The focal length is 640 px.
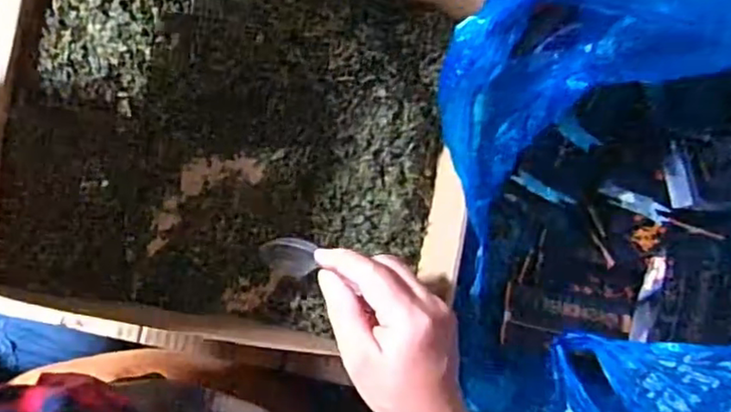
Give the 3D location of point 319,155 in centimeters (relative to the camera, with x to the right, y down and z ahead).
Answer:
(-3.8, -3.9, 50.3)

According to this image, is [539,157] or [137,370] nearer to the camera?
[137,370]

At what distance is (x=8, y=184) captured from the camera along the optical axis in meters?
0.40

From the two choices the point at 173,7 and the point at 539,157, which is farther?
the point at 539,157

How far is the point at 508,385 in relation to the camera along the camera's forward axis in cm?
53.7

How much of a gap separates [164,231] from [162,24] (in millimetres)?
154

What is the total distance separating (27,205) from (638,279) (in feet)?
1.59

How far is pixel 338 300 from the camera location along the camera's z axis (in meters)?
0.42

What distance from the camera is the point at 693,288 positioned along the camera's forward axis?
1.863 feet

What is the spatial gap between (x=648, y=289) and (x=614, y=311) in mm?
32

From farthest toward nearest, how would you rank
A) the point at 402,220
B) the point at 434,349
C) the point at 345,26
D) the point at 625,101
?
the point at 625,101, the point at 402,220, the point at 345,26, the point at 434,349

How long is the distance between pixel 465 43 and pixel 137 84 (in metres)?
0.21

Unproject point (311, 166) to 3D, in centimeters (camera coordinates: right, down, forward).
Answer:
(-4.5, -3.0, 50.5)

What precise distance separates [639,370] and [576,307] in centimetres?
11.0

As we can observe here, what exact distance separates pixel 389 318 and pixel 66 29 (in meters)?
0.28

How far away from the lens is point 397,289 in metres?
0.41

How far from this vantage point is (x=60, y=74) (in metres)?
0.41

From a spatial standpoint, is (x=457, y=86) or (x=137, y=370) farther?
(x=137, y=370)

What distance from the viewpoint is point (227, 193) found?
19.73 inches

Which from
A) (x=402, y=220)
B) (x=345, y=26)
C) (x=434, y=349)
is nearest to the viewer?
(x=434, y=349)

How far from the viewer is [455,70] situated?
1.347 feet

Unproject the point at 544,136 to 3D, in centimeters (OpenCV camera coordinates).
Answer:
(13.8, -5.4, 54.2)

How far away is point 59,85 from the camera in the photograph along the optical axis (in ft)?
1.33
